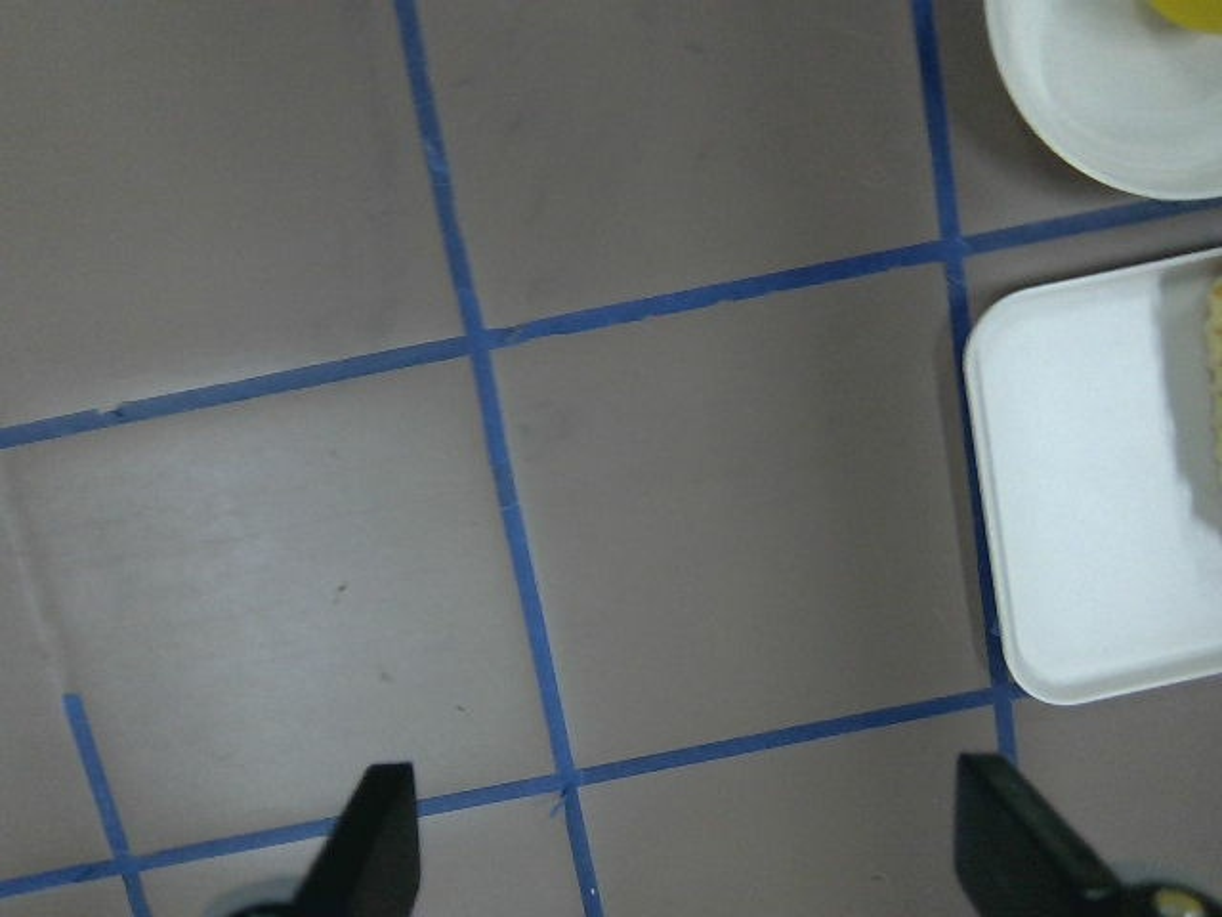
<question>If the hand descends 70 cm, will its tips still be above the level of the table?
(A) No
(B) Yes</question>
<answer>(A) No</answer>
